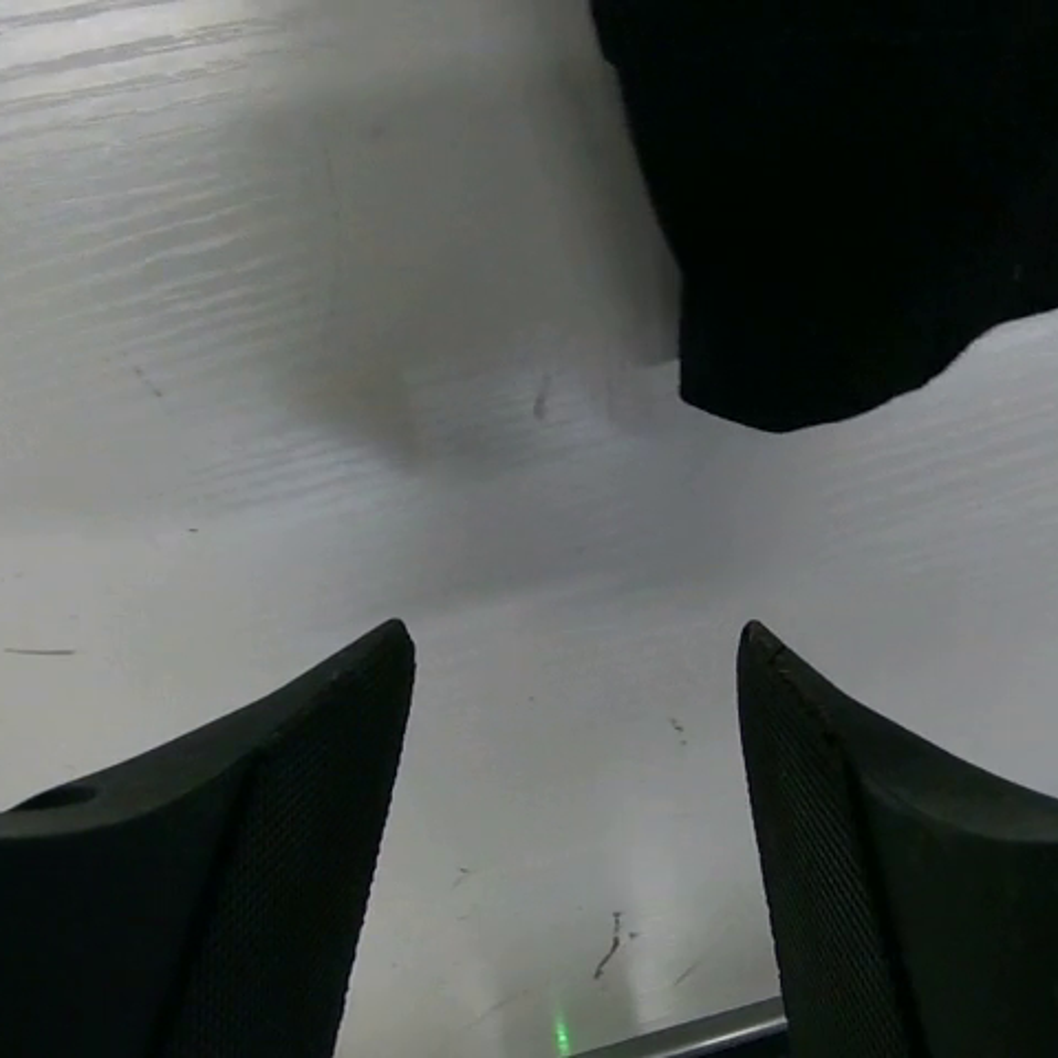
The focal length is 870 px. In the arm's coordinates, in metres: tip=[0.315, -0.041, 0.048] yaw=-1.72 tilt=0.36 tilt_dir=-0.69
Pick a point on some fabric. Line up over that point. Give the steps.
Fabric: pixel (891, 177)
Where the gripper would land: (541, 516)
Offset right in the picture ~ 0.062 m
Offset up in the picture ~ 0.067 m
Picture right, in the arm's axes = (cos(yaw), sin(yaw)) = (cos(-1.72), sin(-1.72)) = (-0.149, -0.989)
Picture up, in the arm's axes = (-sin(yaw), cos(yaw)) = (0.989, -0.149)
Move = offset right * picture right + offset up * picture up = 0.062 * (-0.149, -0.989) + 0.067 * (0.989, -0.149) = (0.057, -0.071) m
Target = tip + move = (0.315, -0.041) + (0.057, -0.071) = (0.372, -0.112) m
Length of the move = sqrt(0.057**2 + (-0.071)**2) = 0.091 m
Lined up before the move (within 0.02 m)? 0.091 >= 0.02, so no
